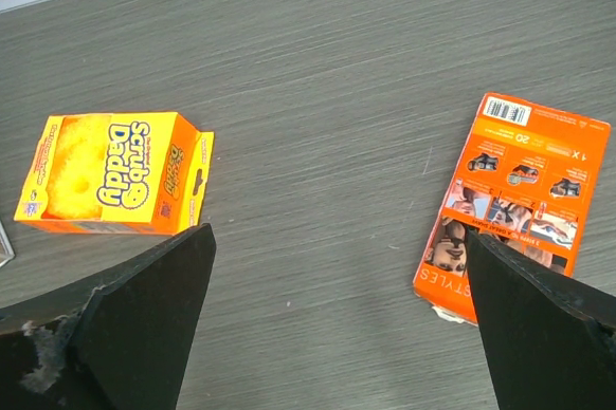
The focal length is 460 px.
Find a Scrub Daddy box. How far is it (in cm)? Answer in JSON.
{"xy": [111, 172], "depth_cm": 39.2}
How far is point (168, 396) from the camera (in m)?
0.117
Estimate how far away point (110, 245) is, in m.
0.413
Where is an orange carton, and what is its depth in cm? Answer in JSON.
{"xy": [521, 200], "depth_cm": 34.4}
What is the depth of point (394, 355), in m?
0.342
